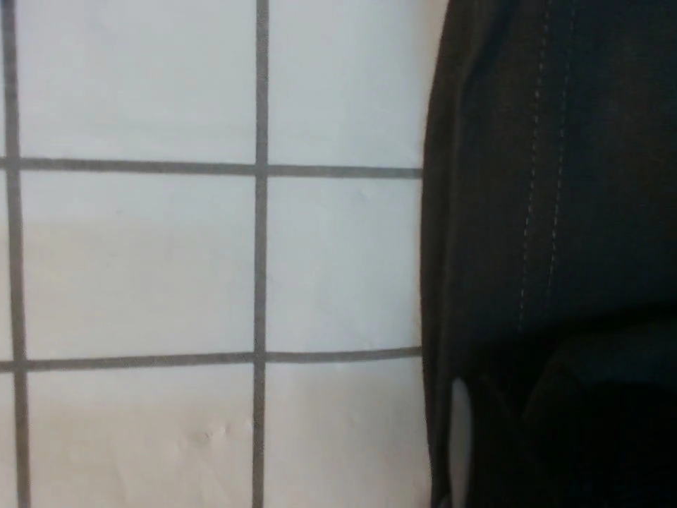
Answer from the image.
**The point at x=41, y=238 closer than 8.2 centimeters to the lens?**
No.

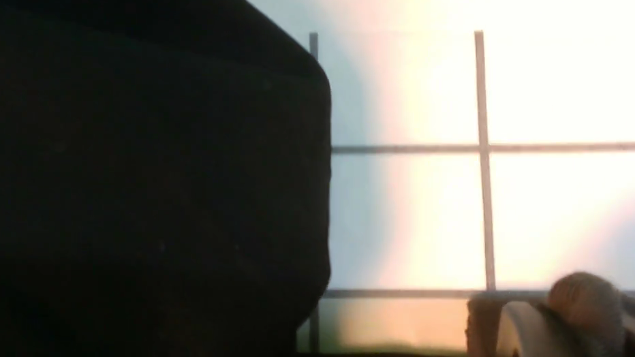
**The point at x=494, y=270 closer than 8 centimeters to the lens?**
No.

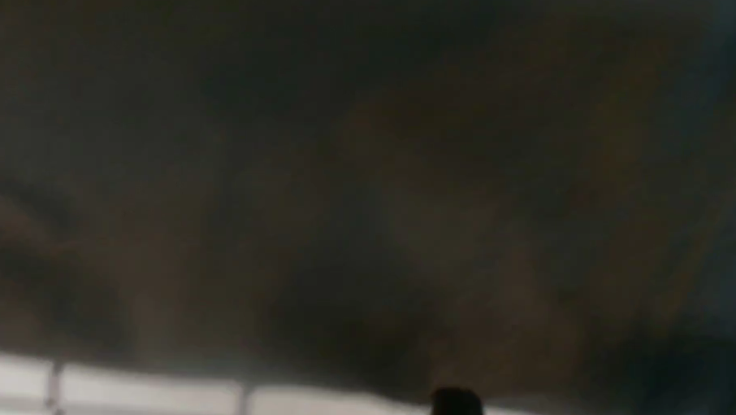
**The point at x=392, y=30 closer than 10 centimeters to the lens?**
No.

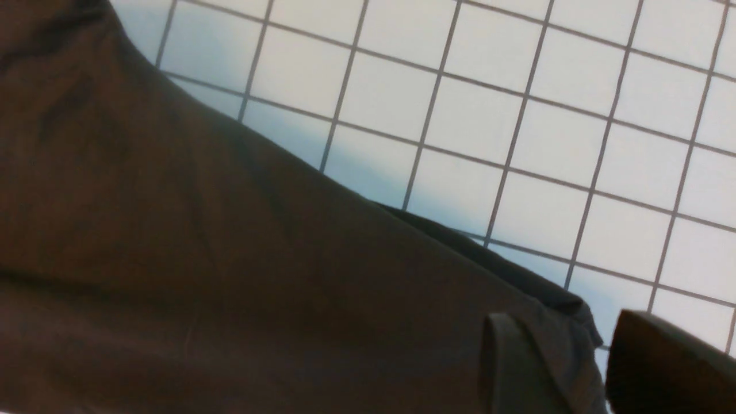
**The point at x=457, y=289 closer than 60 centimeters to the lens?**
Yes.

